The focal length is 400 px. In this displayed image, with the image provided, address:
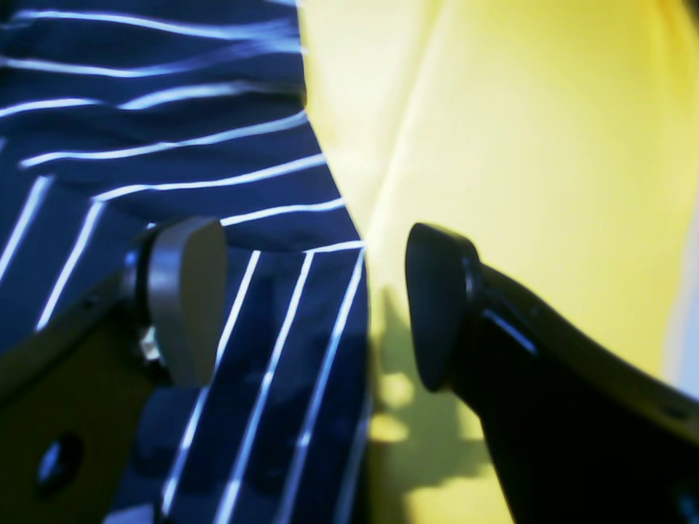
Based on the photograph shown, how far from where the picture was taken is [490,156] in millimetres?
255

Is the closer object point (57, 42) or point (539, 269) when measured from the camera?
point (57, 42)

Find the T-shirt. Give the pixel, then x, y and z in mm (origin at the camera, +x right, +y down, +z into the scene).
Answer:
(62,181), at (-142, -40, 184)

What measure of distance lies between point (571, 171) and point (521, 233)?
58 millimetres

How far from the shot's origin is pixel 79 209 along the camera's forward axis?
184mm

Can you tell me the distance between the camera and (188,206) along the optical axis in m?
0.199

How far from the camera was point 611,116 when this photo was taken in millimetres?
289

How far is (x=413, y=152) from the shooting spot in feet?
0.787

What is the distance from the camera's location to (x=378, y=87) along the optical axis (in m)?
0.239

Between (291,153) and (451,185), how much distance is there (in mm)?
97

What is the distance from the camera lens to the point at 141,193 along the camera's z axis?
0.194 m

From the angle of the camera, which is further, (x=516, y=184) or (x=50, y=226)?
(x=516, y=184)

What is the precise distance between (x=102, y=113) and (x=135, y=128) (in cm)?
1.7

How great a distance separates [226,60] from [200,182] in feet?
0.219

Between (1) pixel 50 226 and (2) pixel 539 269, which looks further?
(2) pixel 539 269

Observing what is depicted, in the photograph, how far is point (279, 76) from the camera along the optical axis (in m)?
0.216

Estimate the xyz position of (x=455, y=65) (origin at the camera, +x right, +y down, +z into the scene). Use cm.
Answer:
(6.4, -12.2, 25.4)

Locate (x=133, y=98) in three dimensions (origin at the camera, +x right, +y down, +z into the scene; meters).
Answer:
(-0.111, -0.084, 0.195)
